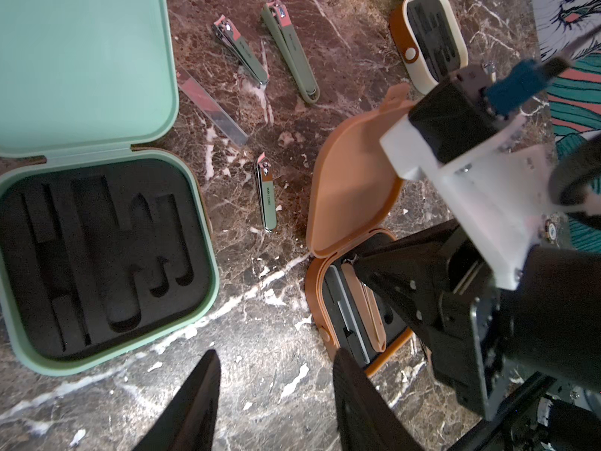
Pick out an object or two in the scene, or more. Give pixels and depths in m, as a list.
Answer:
- mint green case (95,265): 0.138 m
- grey file (348,320): 0.230 m
- metal strip (213,107): 0.191 m

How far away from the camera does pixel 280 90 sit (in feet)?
0.74

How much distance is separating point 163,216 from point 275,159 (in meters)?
0.10

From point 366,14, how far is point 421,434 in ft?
1.44

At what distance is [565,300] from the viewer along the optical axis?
4.71 inches

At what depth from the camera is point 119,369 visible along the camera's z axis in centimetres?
14.9

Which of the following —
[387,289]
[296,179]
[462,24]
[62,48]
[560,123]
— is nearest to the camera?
[62,48]

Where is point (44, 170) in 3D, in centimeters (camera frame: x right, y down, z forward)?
(-14.0, -2.8, 12.3)

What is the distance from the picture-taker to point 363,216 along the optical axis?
0.23m

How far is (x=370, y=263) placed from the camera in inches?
7.93

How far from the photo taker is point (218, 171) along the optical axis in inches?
7.50

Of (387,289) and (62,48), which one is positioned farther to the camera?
(387,289)

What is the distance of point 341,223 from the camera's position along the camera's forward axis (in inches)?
8.19

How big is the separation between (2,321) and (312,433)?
22.8 centimetres

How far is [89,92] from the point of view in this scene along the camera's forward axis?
12.2 centimetres

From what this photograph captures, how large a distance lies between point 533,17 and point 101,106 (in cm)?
78.8

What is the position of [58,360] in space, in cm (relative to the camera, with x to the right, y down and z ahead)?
(-13.1, 6.8, 12.5)

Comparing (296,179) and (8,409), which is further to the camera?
(296,179)
